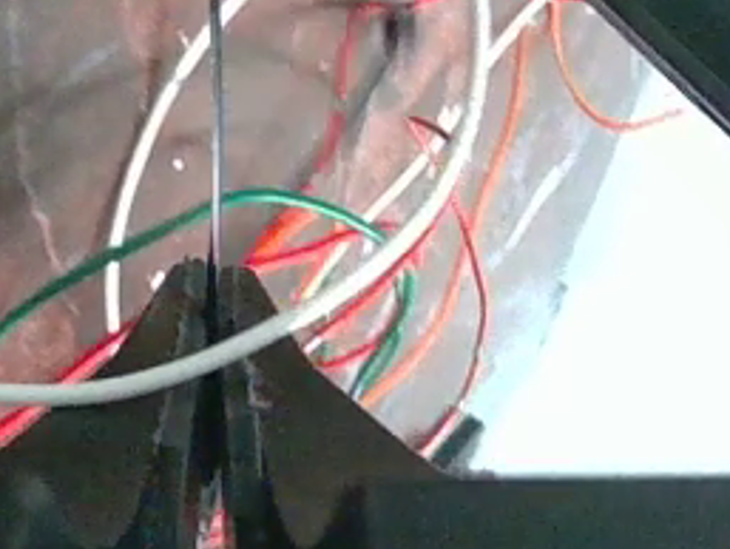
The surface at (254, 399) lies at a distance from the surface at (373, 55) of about 14.6cm.
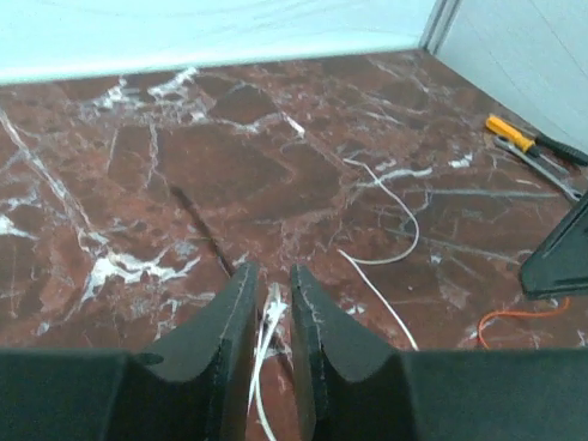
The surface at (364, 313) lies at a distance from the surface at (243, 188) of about 16.9cm.
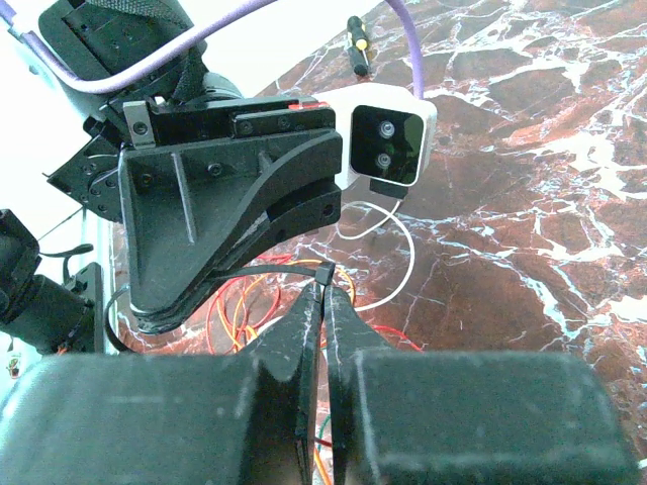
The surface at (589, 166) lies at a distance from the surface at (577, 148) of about 2.1cm.
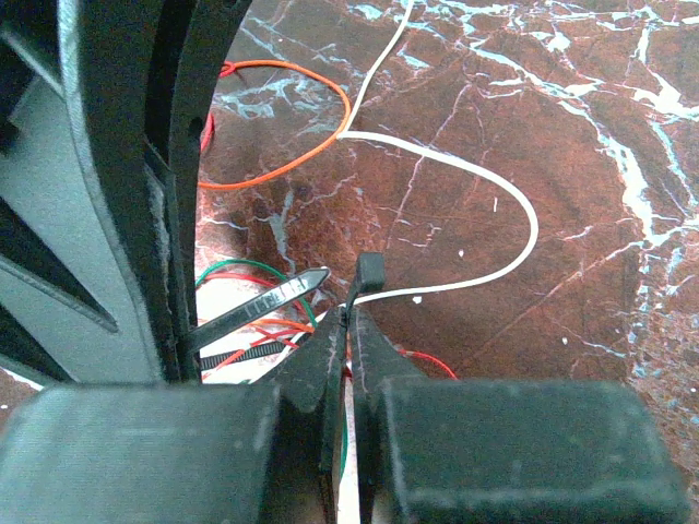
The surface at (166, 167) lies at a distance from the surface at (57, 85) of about 2.6cm.
